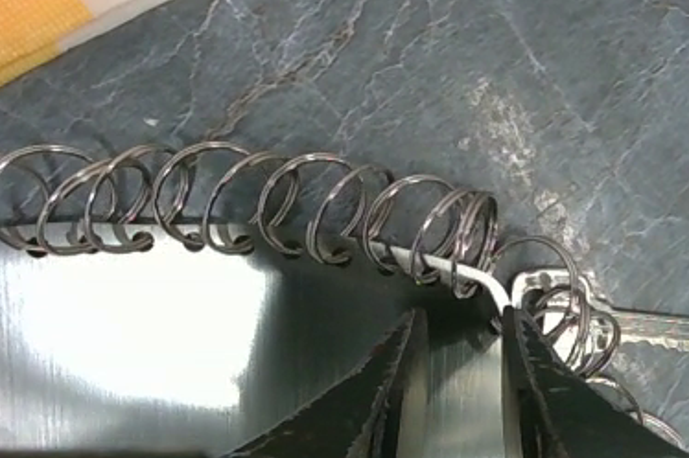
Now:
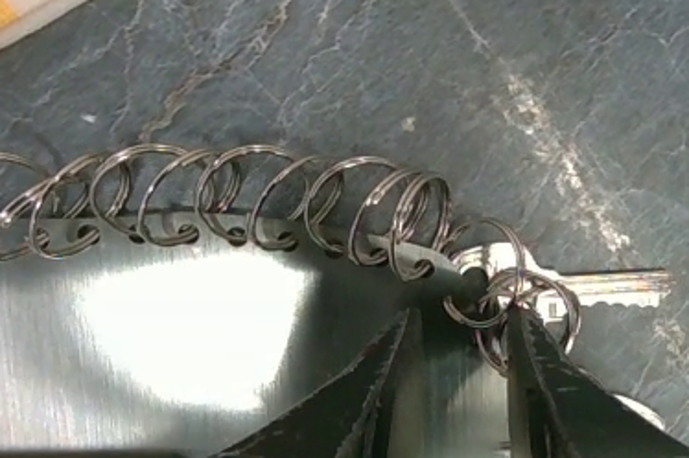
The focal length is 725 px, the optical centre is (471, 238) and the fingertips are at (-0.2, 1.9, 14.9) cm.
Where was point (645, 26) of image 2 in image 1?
out of view
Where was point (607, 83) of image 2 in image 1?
[653, 114]
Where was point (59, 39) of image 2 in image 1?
[127, 41]
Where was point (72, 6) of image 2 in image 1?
[145, 9]
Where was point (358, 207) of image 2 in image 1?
[417, 227]
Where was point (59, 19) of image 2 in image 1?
[130, 21]
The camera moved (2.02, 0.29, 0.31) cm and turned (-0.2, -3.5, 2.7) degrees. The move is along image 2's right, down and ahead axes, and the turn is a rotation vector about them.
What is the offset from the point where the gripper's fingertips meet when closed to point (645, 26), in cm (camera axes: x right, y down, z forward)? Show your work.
In image 1: out of view, so can't triangulate
Depth by eye: about 15.6 cm
Right of the camera = (x - centre x) * depth / focal length = (645 - 471) * 15.6 / 725 = 3.7 cm
Down from the camera = (y - centre y) * depth / focal length = (26 - 238) * 15.6 / 725 = -4.6 cm
Offset = (right, down, depth) - fingertips = (3.7, -4.6, 15.6) - (-0.2, 1.9, 14.9) = (3.9, -6.5, 0.7) cm
Between the fingers? no
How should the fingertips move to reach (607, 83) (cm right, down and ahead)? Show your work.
In image 1: (653, 114)
Lens distortion: small
With the camera's turn undone = (653, 114) rotated by (0.2, 3.5, -2.7) degrees = (695, 100)
Parallax in x = 695 - 607 = 88 px
Pixels from centre = 695 - 471 = 224 px
Depth = (focal length * move right - pixels from centre * move ahead) / parallax = (725 * 2.02 - 224 * 0.31) / 88 = (1464.5 - 69.44) / 88 = 1395.06 / 88 = 15.9 cm
Right of the camera = (x - centre x) * depth / focal length = (607 - 471) * 15.9 / 725 = 3.0 cm
Down from the camera = (y - centre y) * depth / focal length = (83 - 238) * 15.9 / 725 = -3.4 cm
Offset = (right, down, depth) - fingertips = (3.0, -3.4, 15.9) - (-0.2, 1.9, 14.9) = (3.2, -5.3, 1.0) cm
Between the fingers? no
